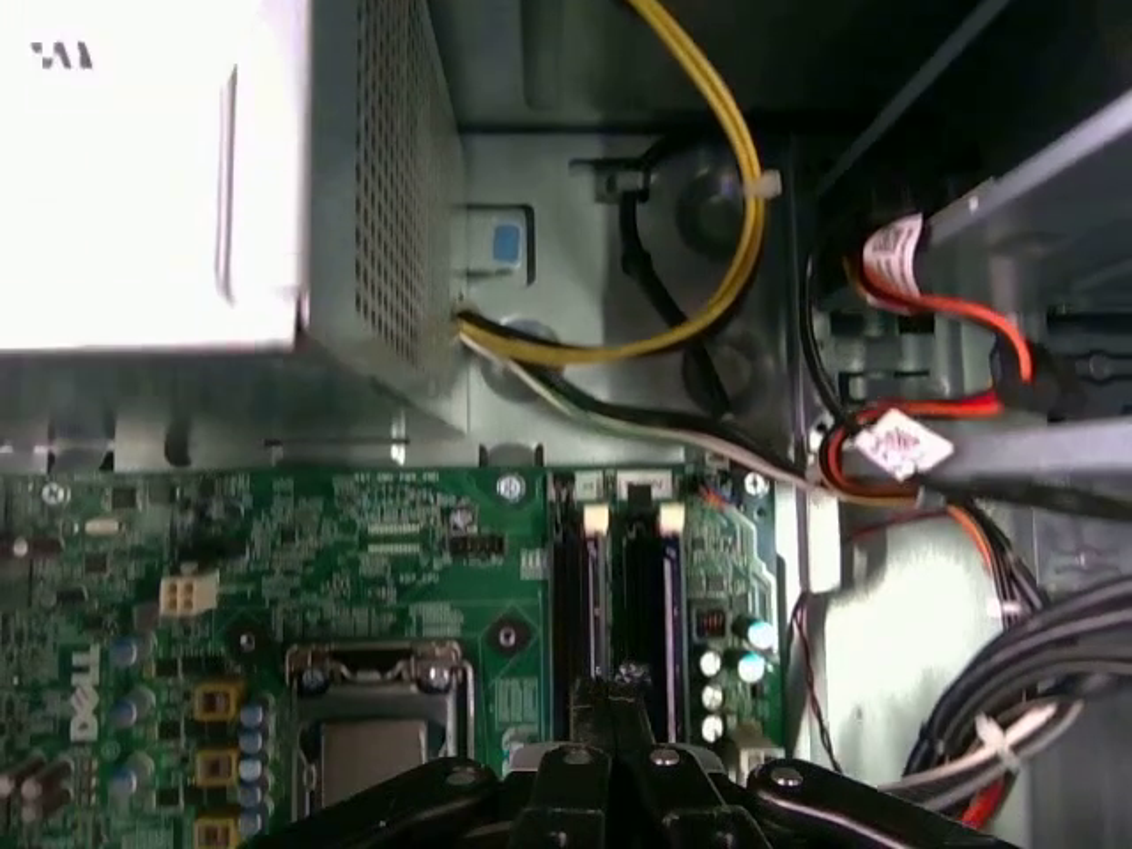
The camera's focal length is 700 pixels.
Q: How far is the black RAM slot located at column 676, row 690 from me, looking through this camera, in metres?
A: Approx. 0.19 m.
